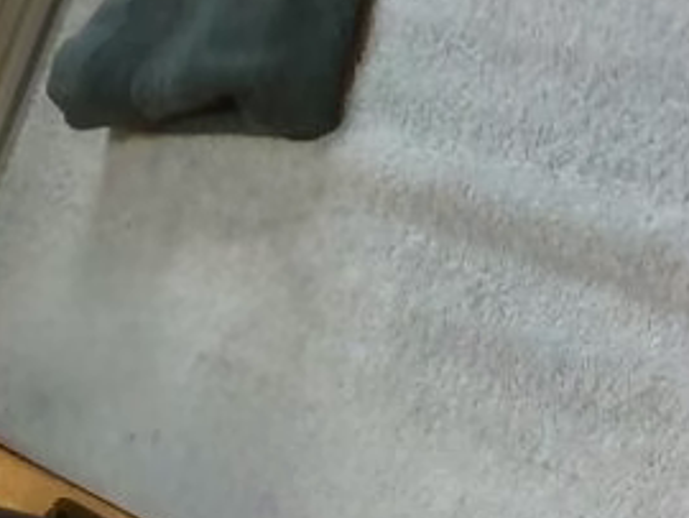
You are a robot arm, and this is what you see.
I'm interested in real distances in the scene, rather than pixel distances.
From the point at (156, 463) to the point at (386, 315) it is 0.127 m.
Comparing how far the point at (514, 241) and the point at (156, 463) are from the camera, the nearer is the point at (514, 241).
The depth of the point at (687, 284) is 0.489 m.
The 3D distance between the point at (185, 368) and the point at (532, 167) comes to 0.176 m.
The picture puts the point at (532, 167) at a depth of 0.547 m.
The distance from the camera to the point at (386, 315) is 0.571 m.
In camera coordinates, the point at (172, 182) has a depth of 0.678 m.
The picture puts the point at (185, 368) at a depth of 0.636 m.
